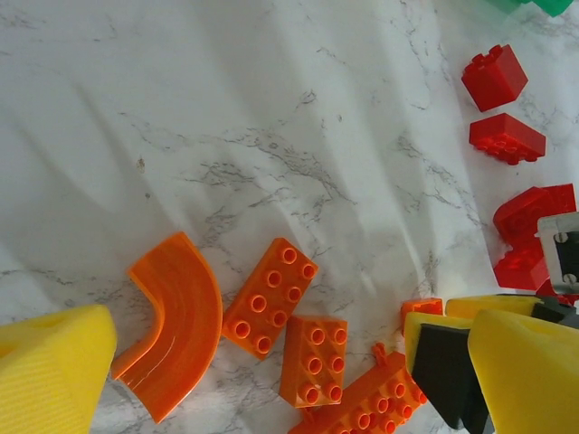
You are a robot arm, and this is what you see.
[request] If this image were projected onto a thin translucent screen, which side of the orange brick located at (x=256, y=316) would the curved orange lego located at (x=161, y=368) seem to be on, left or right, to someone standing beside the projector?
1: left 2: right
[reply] 1
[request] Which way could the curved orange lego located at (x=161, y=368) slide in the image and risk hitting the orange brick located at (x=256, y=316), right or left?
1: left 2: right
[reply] 2
